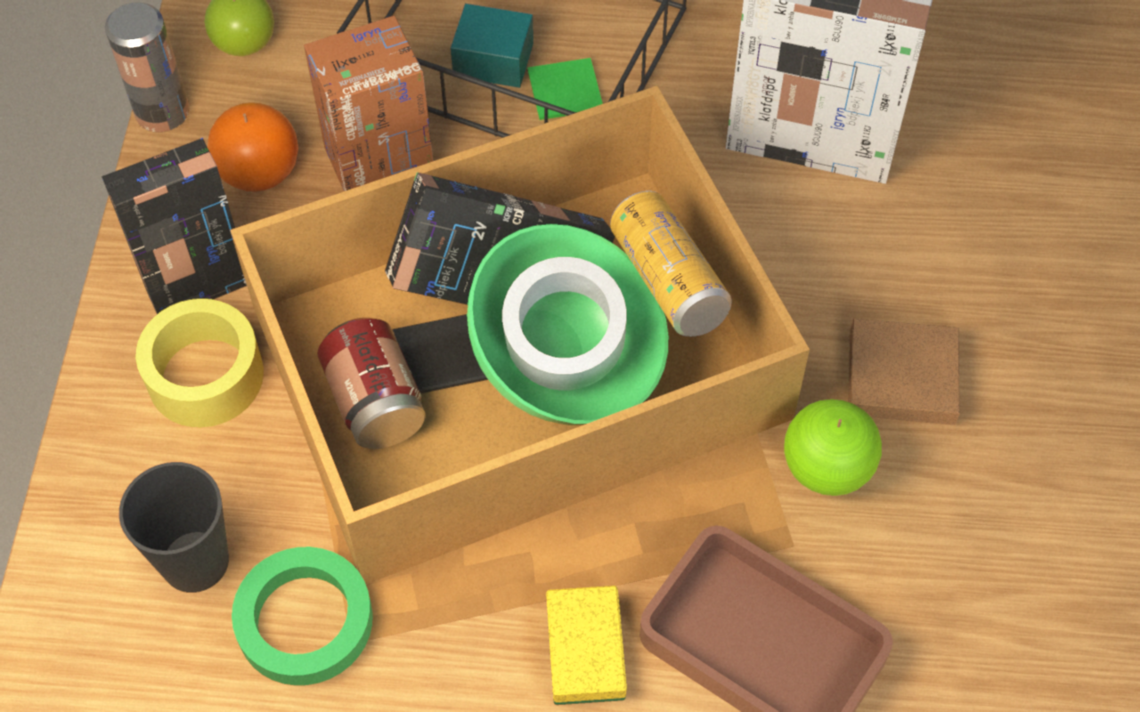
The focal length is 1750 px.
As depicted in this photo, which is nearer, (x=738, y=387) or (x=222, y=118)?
(x=738, y=387)

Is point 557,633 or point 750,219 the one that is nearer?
point 557,633

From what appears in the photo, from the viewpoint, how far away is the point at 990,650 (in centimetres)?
142.3

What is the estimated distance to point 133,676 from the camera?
1.413 metres

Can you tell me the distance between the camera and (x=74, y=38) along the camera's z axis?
9.249 ft

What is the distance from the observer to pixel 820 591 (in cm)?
141.7

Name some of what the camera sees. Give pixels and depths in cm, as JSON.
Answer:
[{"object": "can", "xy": [670, 263], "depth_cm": 143.8}]

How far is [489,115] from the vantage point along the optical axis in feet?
5.591

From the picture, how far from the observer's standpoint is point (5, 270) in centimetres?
259.2

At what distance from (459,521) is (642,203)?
310mm

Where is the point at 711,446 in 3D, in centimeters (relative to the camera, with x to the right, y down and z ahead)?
(12.2, 7.8, 150.7)

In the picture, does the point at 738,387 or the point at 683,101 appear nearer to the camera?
the point at 738,387

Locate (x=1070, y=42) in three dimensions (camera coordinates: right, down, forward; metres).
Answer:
(0.501, -0.314, 1.749)

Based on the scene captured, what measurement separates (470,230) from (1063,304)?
54.9cm

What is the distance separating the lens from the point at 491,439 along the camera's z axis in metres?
1.519

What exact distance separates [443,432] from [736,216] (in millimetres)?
354

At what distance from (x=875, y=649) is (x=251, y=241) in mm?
627

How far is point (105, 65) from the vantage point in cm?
279.1
